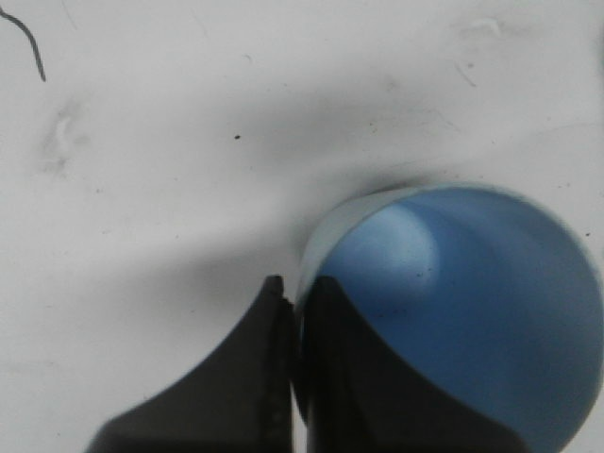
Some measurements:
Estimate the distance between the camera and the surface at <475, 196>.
6.8 in

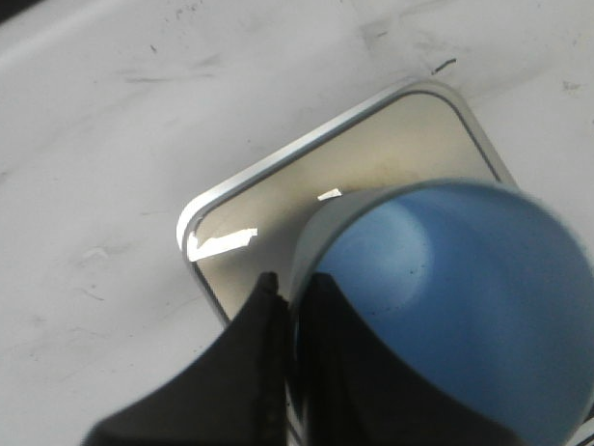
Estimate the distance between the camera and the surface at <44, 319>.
9.4 in

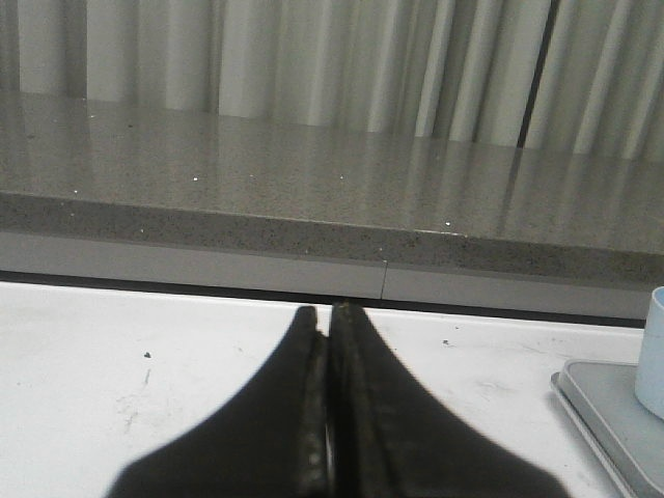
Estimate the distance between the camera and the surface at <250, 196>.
22.5 in

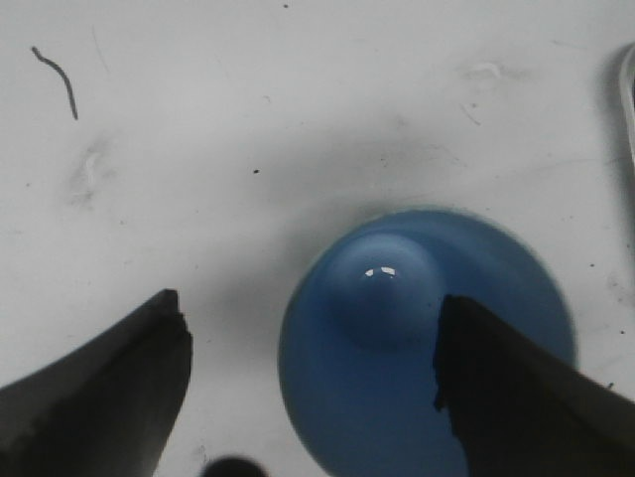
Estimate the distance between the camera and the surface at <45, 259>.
8.0 in

